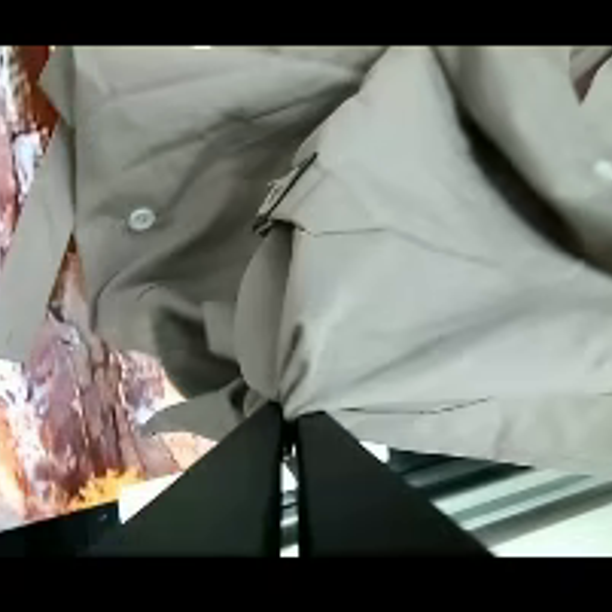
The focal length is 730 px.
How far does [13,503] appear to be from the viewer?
1.160ft

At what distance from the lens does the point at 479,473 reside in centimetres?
49.0

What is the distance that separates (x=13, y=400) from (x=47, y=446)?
29 mm

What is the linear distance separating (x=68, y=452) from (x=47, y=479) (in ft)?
0.06

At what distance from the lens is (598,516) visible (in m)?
0.55

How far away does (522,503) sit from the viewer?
1.684ft

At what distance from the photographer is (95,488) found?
368mm

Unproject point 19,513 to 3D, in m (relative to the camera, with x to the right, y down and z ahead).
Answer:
(-0.142, 0.103, 0.356)

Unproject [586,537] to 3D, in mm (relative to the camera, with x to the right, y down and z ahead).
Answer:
(206, 171, 548)

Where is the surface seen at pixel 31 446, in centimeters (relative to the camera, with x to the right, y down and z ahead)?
(-13.3, 6.8, 35.0)

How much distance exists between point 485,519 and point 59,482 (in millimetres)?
290

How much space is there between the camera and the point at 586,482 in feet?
1.75

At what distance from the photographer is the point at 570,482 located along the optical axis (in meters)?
0.53

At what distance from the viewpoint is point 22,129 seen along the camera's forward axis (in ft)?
1.02

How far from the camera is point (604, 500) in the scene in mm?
544
